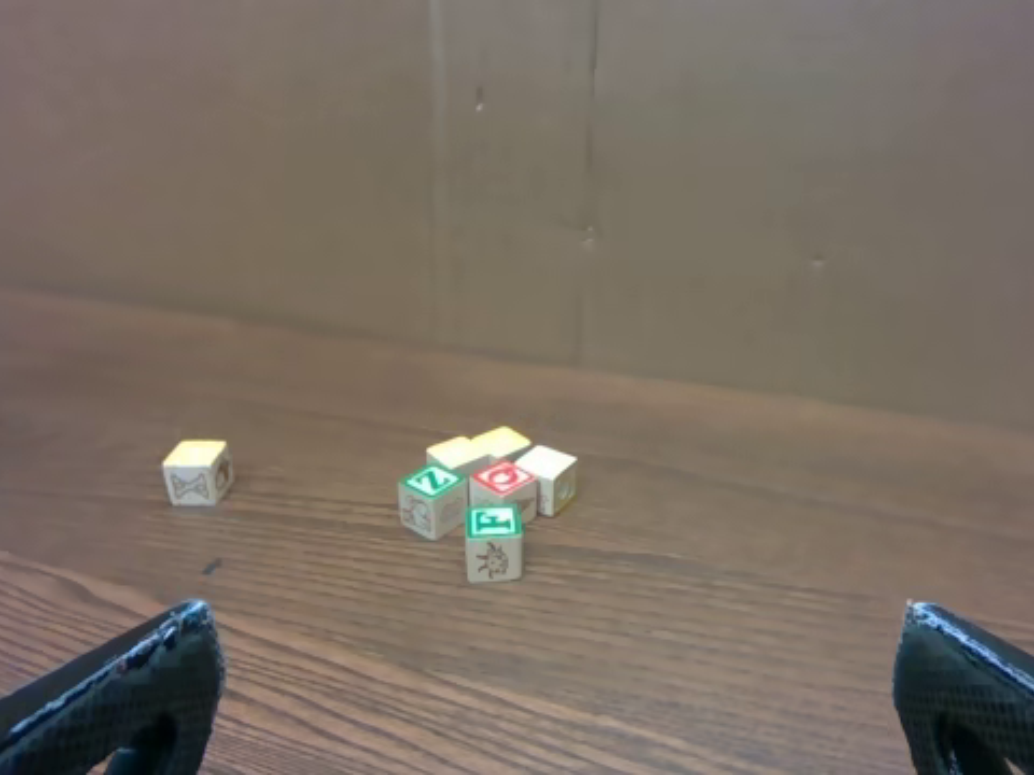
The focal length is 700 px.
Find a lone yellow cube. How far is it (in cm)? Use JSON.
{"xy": [197, 472], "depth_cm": 43.2}
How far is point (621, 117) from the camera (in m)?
0.557
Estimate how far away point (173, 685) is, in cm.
8.3
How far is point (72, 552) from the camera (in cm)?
39.7
